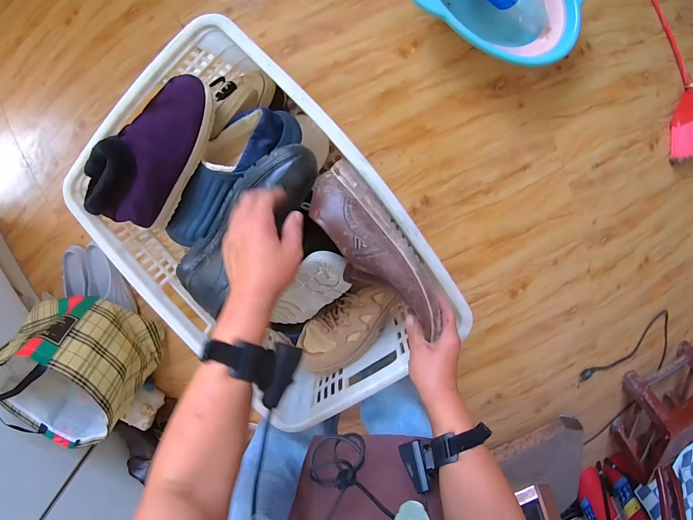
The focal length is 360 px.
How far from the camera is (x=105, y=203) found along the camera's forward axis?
42.4 cm

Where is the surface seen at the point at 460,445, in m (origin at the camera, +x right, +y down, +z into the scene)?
(0.133, 0.197, 0.344)

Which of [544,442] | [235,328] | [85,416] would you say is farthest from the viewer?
[544,442]

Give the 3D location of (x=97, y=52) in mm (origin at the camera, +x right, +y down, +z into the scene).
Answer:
(-547, -506, 587)

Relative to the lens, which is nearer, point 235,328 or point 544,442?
point 235,328

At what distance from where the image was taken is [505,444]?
911 mm

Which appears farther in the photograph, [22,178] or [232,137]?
[22,178]

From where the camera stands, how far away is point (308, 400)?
22.96 inches

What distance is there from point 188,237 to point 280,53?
0.427 m

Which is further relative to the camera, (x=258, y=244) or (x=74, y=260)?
(x=74, y=260)

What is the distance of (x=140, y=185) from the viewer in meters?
0.423

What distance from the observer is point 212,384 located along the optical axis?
290 mm

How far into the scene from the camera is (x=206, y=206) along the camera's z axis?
48.7 centimetres

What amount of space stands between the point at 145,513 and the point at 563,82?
98.6 cm

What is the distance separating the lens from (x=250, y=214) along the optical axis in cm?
35.5

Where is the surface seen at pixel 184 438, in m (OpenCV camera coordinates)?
(-0.134, 0.154, 0.258)

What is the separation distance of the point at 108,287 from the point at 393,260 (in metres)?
0.723

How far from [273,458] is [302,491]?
0.446 feet

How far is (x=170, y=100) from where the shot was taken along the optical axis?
0.393 m

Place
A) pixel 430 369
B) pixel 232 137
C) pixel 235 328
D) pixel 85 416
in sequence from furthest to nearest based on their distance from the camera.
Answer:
1. pixel 85 416
2. pixel 232 137
3. pixel 430 369
4. pixel 235 328

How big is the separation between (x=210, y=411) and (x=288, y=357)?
0.100 meters

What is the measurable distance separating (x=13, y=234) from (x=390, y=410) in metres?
1.119

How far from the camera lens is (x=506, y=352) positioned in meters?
0.848
